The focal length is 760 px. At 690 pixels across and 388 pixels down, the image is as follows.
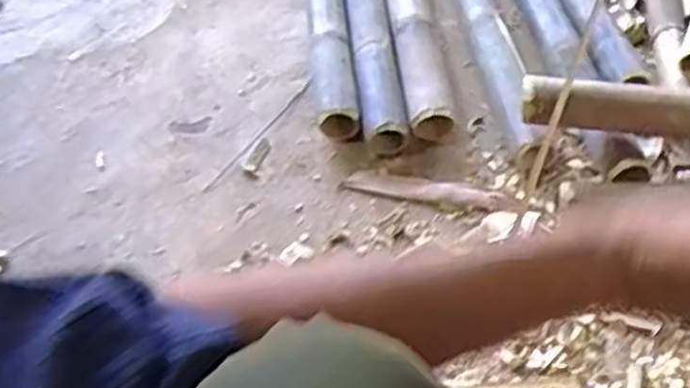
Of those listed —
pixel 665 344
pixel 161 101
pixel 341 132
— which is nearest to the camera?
pixel 665 344

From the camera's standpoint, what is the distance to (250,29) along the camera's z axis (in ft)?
3.633

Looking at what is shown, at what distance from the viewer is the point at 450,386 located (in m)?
0.753

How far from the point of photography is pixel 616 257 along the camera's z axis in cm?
35.7

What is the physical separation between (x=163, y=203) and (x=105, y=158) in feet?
0.330

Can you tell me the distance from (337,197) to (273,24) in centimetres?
32.8

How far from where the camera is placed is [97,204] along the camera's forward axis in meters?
0.974

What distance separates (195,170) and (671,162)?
0.575 m

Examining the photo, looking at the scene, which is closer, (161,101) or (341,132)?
(341,132)

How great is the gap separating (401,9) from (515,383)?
54.3 centimetres

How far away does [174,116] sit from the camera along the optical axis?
3.398 ft

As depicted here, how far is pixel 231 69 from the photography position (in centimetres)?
107.0

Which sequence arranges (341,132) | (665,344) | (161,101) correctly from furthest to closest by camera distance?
(161,101) → (341,132) → (665,344)

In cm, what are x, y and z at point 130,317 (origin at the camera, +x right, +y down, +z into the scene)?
(-8.1, 4.7, 31.5)

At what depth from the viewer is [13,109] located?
1080 millimetres

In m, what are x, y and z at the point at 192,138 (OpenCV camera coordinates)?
(-0.188, -0.073, 1.013)

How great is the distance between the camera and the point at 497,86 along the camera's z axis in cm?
93.7

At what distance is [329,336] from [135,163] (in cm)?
75.0

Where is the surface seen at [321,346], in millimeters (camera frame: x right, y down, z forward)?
(-7, 55, 284)

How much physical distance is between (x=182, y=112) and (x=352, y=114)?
0.242 meters

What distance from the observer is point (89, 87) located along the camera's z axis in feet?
3.586
